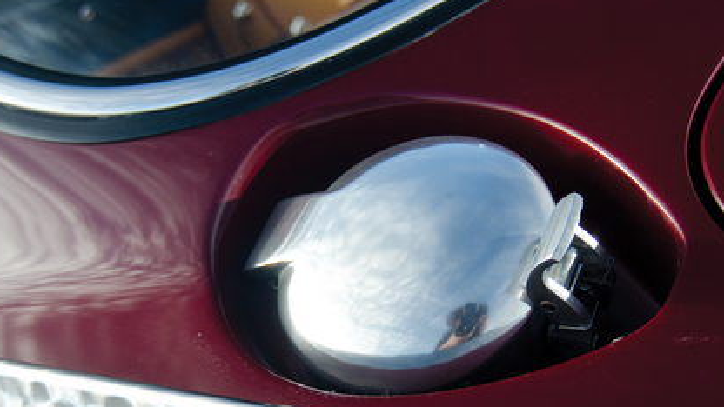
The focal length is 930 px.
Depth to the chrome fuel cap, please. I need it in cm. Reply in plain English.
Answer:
The depth is 28.3 centimeters.
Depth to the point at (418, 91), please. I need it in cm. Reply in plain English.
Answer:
The depth is 33.7 centimeters.
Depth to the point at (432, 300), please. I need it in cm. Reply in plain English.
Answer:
The depth is 28.0 centimeters.
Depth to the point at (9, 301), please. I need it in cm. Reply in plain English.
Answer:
The depth is 34.3 centimeters.
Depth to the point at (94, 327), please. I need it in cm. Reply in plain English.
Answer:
The depth is 32.4 centimeters.
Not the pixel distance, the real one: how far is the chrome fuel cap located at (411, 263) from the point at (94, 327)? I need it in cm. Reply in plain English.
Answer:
11.9 centimeters or so.
